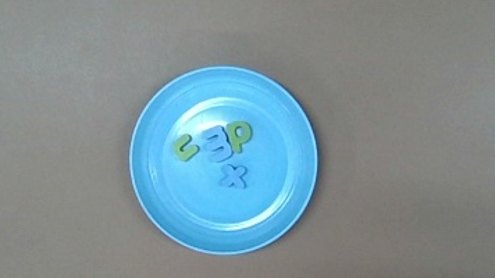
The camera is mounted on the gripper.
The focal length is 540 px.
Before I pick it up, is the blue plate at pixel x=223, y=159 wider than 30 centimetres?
No
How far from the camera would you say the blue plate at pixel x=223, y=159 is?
584 millimetres
